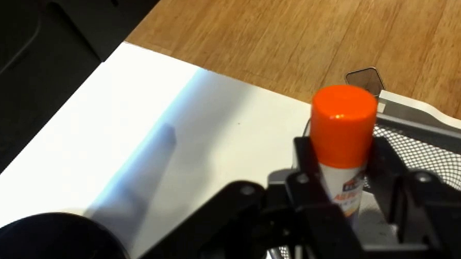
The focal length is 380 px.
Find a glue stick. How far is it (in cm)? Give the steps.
Position in the image: (344, 105)
Endpoints: (313, 149), (367, 158)
Apparent size = √((367 - 313)² + (158 - 149)²) = 55 px
Physical size ≈ 2.3 cm
Distance from the camera = focal length · physical size / apparent size = 380 · 2.3 / 55 = 15.9 cm
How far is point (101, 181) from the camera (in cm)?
34.2
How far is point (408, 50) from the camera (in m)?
1.254
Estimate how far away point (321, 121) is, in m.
0.153
